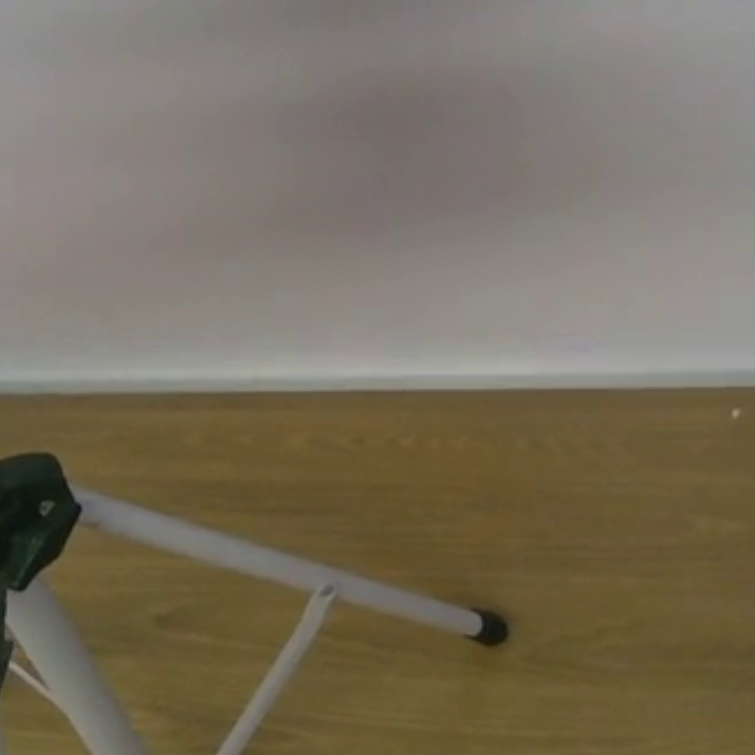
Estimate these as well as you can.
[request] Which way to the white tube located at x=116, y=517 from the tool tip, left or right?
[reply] left
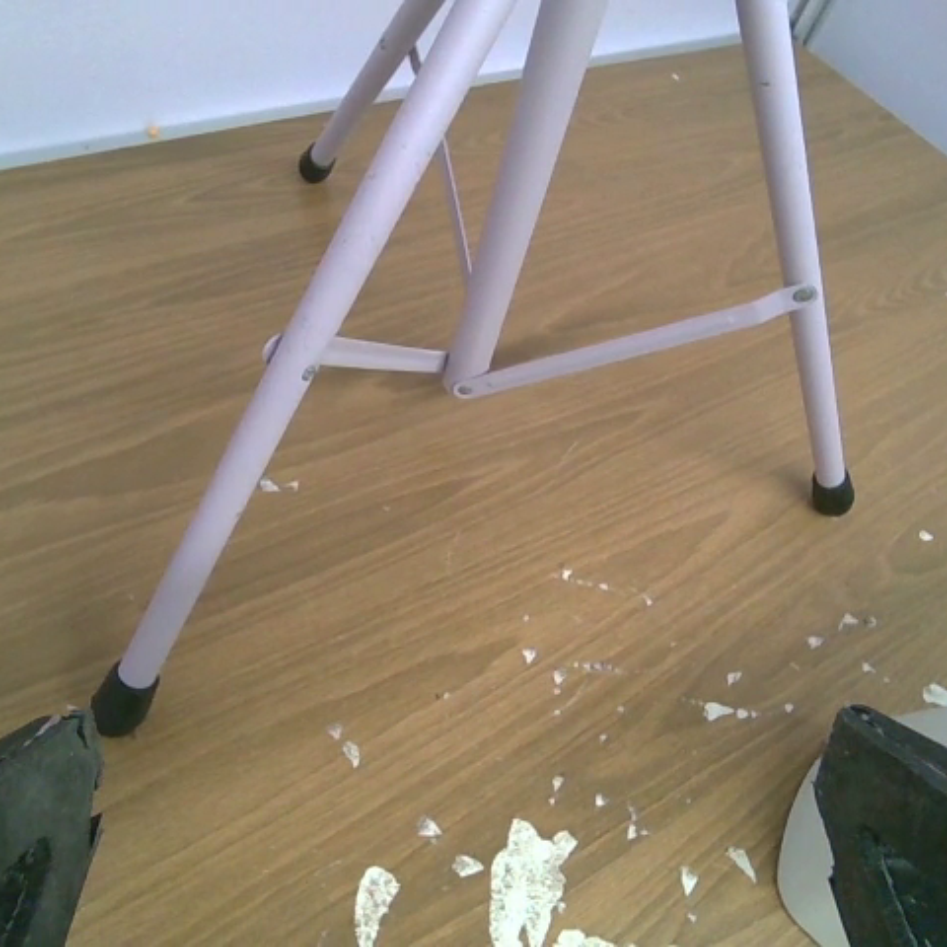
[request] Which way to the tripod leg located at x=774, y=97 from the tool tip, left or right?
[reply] right
